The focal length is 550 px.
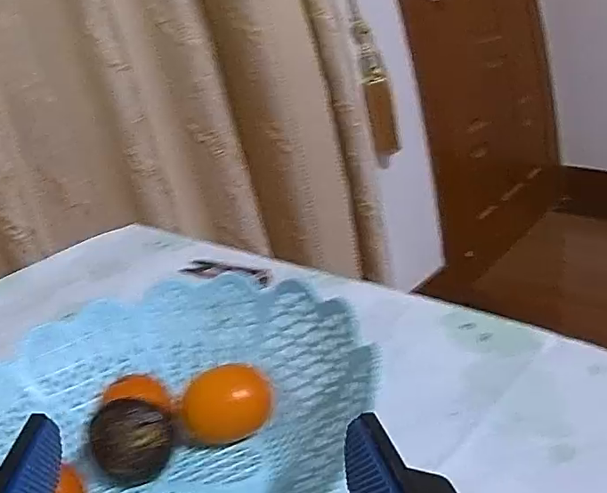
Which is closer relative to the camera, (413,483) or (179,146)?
(413,483)

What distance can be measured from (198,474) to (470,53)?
167.6 centimetres

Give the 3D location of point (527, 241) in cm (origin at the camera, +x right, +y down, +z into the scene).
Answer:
(89.6, -3.1, 205.4)

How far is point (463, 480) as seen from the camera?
19.9 cm

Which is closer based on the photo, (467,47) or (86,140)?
(86,140)

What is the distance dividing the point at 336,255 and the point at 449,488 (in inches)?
37.71

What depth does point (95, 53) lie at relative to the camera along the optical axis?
733 mm

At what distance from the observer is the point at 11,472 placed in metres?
0.080

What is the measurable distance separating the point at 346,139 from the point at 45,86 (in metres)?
0.539

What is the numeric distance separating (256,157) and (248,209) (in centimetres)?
9.9

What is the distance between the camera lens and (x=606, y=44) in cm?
187.3

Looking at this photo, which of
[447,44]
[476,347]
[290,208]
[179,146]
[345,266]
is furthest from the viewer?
[447,44]

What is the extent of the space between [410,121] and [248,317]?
4.095ft

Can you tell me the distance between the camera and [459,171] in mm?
1641

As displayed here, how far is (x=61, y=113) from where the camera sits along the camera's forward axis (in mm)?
768

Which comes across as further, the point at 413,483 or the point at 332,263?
the point at 332,263

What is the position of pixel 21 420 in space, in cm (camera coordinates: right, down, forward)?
(-14.6, 9.1, 24.9)

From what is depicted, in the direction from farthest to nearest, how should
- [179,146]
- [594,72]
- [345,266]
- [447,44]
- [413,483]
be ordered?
1. [594,72]
2. [447,44]
3. [345,266]
4. [179,146]
5. [413,483]

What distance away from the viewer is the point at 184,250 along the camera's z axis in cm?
50.8

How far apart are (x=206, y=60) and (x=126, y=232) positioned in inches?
15.02

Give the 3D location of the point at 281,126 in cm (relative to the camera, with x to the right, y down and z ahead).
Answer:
(-3.4, -20.6, 93.1)

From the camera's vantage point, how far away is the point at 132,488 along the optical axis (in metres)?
0.224

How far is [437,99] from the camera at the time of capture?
1.516 metres
